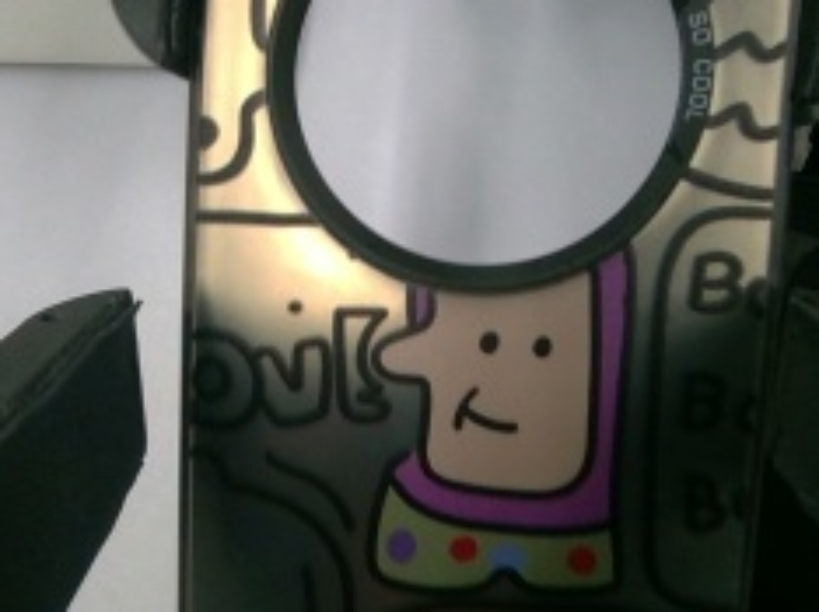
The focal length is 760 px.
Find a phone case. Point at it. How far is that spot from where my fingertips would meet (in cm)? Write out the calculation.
Where the fingertips would meet: at (440, 333), depth ≈ 11.4 cm
Phone case: at (449, 554), depth ≈ 9.2 cm
Ahead = object depth - fingertip depth = 9.2 - 11.4 = -2.2 cm
Right of the fingertips ≈ -0.1 cm
Down from the fingertips ≈ 2.5 cm
Total distance = sqrt(ahead^2 + right^2 + down^2) = sqrt((-2.2)^2 + (-0.1)^2 + 2.5^2) = 3.3 cm
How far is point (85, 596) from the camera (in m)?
0.189
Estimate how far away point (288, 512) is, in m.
0.094
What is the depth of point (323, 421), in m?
0.094
